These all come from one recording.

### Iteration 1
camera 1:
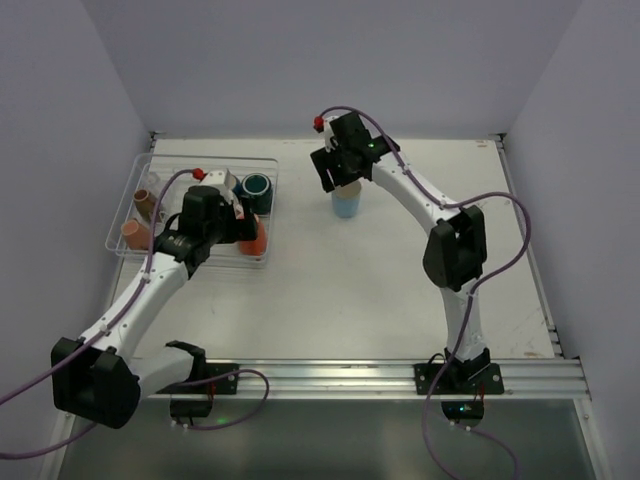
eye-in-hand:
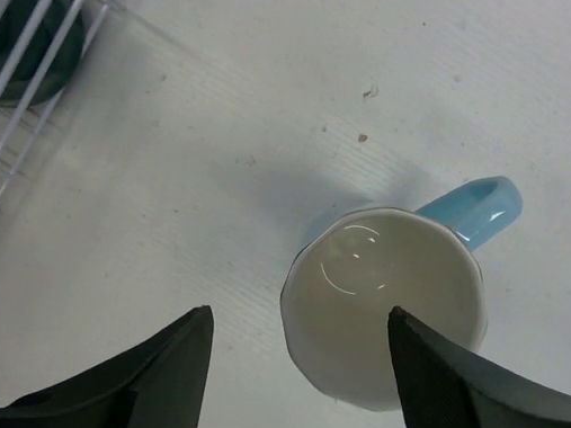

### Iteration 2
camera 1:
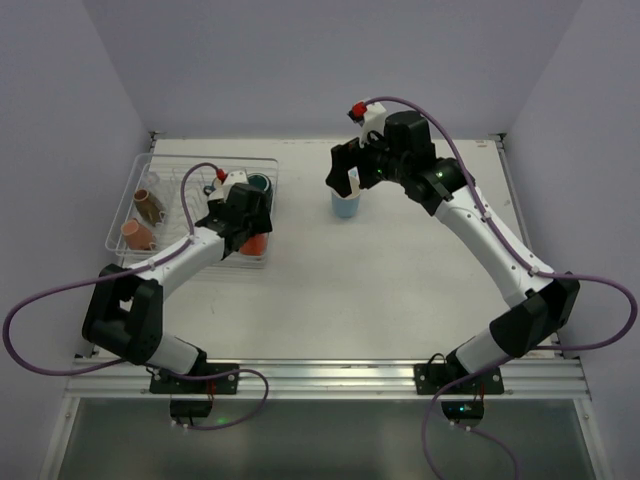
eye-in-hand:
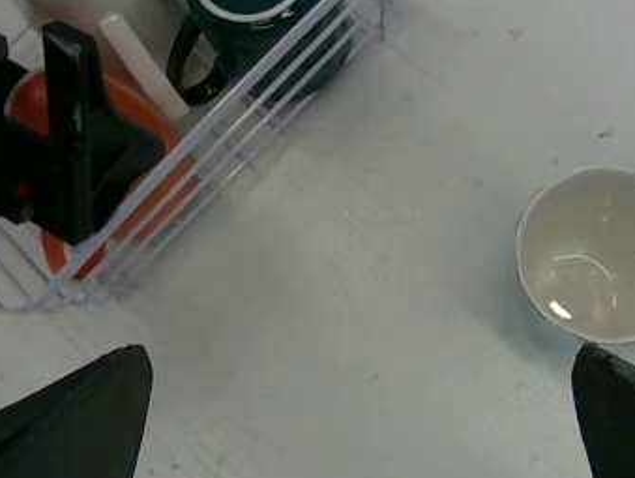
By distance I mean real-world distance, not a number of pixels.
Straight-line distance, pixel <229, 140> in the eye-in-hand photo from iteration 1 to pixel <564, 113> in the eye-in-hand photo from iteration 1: two hundred five millimetres.
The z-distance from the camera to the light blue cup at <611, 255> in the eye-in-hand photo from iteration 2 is three hundred sixty-eight millimetres.
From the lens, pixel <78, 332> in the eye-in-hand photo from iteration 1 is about two hundred ninety-nine millimetres away.
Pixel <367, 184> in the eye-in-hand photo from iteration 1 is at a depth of two hundred seventy-six millimetres.
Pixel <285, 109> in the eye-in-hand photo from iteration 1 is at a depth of two hundred seventy-two millimetres.
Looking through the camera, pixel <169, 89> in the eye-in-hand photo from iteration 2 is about four hundred thirty-one millimetres away.
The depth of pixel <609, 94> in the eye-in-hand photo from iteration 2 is four hundred fifty-one millimetres.
